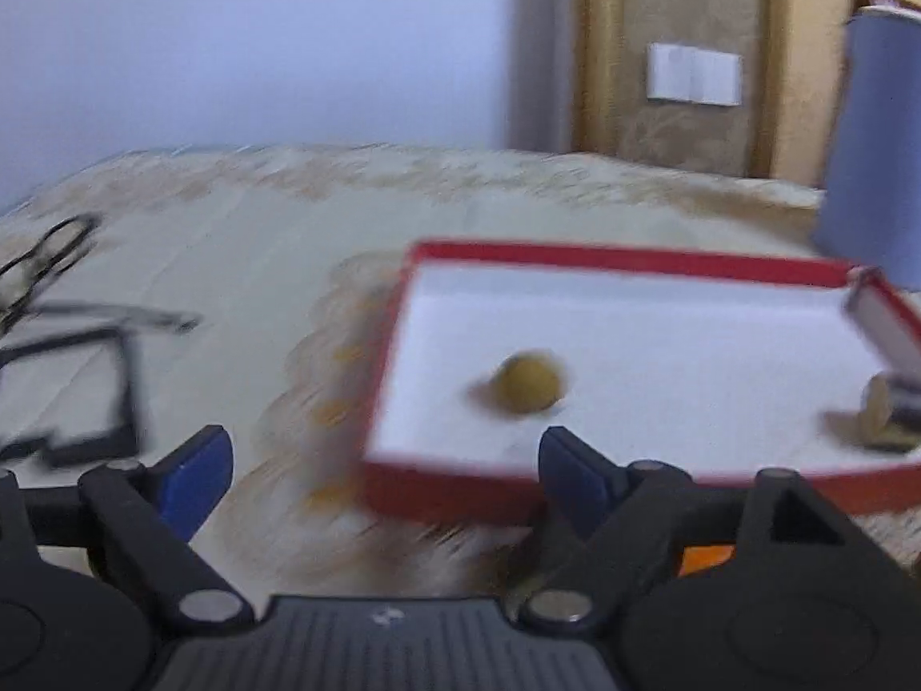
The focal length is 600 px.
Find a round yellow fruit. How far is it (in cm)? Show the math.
Pixel: (530, 381)
Opposite edges: (488, 388), (565, 378)
Apparent span = √((565 - 488)² + (388 - 378)²) = 78 px
Real span ≈ 3.4 cm
Depth = focal length × real span / apparent span = 600 × 3.4 / 78 = 26.2 cm
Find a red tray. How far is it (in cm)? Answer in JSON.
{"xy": [470, 492], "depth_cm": 18.7}
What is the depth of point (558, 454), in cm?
12.8
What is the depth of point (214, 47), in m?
0.881
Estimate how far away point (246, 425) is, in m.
0.255
